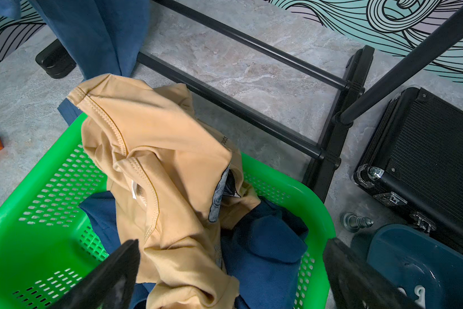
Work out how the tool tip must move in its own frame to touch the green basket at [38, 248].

259 millimetres to the left / 147 millimetres down / 105 millimetres forward

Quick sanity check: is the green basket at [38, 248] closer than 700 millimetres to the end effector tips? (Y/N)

Y

